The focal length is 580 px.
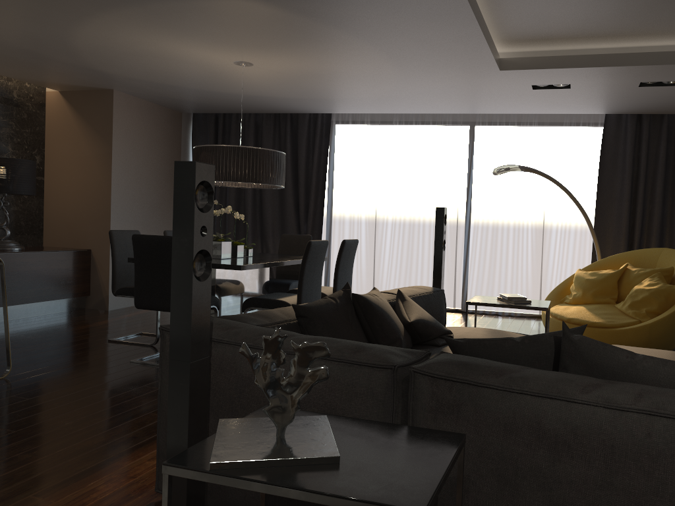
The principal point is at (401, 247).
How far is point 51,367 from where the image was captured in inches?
161

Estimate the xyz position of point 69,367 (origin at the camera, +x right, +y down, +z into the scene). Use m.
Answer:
(-2.37, 0.86, 4.13)

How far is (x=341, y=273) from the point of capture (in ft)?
17.2

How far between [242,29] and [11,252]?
345 centimetres

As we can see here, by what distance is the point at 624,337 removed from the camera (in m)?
4.66

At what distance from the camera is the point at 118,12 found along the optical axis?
401 cm

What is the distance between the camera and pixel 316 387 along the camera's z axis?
1.90 m

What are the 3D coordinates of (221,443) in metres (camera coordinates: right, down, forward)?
(-0.42, 0.46, 1.36)

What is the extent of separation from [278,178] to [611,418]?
4093mm

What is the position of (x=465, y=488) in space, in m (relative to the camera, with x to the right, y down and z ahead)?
(0.18, 0.68, 1.64)

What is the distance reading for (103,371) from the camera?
407cm

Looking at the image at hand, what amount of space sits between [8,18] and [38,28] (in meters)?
0.22

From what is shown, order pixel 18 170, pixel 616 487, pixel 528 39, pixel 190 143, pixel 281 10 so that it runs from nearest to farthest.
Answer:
pixel 616 487, pixel 281 10, pixel 528 39, pixel 18 170, pixel 190 143

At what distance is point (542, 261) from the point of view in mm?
7375

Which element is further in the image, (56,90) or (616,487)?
(56,90)

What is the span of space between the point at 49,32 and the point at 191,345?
13.3ft

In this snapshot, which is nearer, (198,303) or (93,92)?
(198,303)

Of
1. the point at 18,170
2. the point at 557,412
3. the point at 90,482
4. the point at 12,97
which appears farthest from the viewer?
the point at 12,97

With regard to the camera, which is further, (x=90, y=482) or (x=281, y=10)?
(x=281, y=10)

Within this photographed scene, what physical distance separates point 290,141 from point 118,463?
5704 mm

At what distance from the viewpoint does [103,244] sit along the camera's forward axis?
21.6 feet

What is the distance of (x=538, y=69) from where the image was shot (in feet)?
16.3

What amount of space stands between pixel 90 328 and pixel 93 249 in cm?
144
